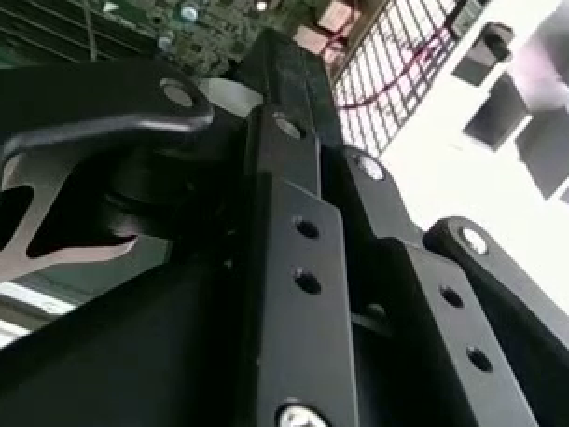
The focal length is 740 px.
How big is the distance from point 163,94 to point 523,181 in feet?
1.235

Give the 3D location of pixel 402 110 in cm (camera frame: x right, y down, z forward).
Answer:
(3.7, -3.3, 23.5)

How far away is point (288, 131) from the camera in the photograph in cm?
12.0

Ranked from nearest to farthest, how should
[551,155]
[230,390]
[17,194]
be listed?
[230,390] → [17,194] → [551,155]

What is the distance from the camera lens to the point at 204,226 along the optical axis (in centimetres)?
11.0

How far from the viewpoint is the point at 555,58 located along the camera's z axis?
394mm

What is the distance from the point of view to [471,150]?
0.435m

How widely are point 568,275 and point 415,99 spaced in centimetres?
31.5

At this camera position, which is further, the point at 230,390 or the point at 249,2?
the point at 249,2

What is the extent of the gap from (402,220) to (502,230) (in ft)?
1.231

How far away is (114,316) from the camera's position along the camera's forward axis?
0.249 feet

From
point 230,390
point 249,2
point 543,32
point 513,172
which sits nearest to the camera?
point 230,390

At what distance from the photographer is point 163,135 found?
104 mm

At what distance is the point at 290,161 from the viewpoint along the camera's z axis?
0.111m

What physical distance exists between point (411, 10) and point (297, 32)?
0.065 metres

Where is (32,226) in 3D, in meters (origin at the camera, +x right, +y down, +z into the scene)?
(-0.034, 0.002, 0.098)

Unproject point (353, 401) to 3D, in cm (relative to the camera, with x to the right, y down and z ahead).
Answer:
(0.6, 1.7, 7.2)

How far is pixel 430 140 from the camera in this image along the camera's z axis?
22.6 centimetres

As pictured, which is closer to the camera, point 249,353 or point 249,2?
point 249,353

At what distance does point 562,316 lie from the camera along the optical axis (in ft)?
0.365

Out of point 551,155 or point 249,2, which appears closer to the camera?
point 249,2
